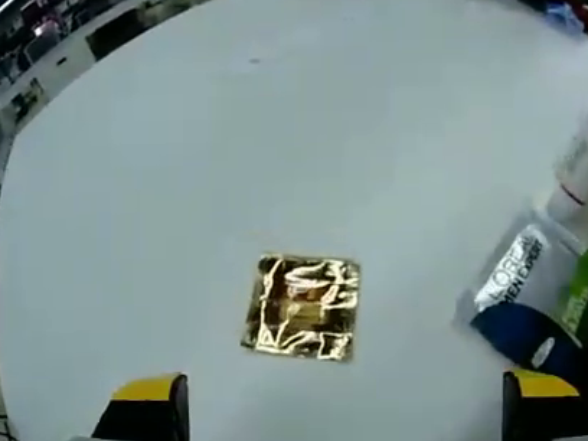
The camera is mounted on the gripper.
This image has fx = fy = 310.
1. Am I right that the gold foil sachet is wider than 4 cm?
Yep.
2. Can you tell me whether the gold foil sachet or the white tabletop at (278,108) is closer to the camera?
gold foil sachet
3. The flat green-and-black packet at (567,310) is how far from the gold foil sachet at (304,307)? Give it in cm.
17.3
